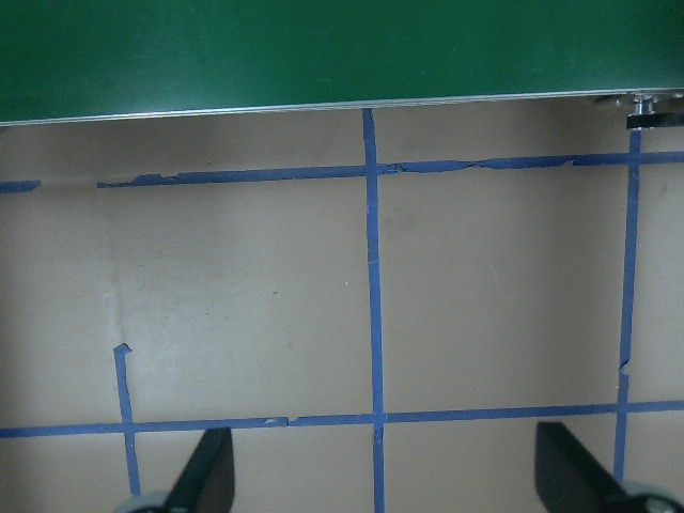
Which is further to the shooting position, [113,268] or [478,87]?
[113,268]

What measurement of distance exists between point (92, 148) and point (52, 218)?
76 mm

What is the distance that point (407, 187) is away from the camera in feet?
1.491

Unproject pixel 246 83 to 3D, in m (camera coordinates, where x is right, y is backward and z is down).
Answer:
(-0.075, -0.371, -0.129)

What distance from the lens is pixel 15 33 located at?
0.365 metres

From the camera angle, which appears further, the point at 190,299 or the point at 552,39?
the point at 190,299

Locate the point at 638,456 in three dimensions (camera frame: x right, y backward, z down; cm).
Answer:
(29.6, -49.7, 20.3)

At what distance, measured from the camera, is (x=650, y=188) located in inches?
17.95

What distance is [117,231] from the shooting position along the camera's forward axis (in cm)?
46.0

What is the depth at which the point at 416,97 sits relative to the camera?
0.371 m

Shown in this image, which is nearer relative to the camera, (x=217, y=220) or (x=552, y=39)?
(x=552, y=39)

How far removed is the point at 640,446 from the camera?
1.626 feet

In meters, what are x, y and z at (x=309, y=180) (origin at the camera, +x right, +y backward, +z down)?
(-0.034, -0.453, -0.069)

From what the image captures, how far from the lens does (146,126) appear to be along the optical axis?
1.461 ft

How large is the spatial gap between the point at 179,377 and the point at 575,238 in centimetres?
40.2

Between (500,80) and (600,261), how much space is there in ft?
0.680

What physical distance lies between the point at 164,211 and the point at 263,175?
98mm

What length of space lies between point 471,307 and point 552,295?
0.252 ft

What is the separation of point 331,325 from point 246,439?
0.146 m

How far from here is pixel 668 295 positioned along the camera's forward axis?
472 mm

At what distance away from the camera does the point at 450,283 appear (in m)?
0.469
